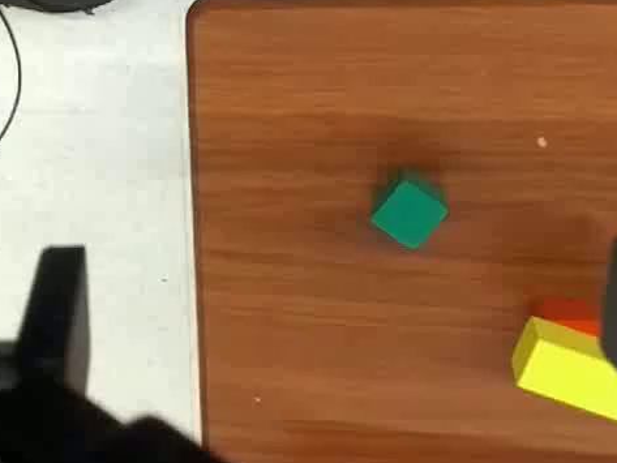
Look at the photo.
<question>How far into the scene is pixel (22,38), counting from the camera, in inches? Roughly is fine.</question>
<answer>54 inches.</answer>
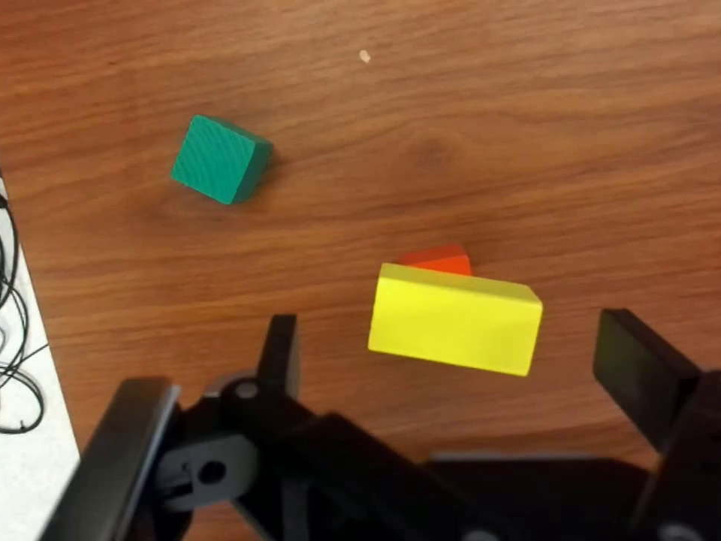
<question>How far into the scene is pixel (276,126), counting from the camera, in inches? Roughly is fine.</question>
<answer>10 inches.</answer>
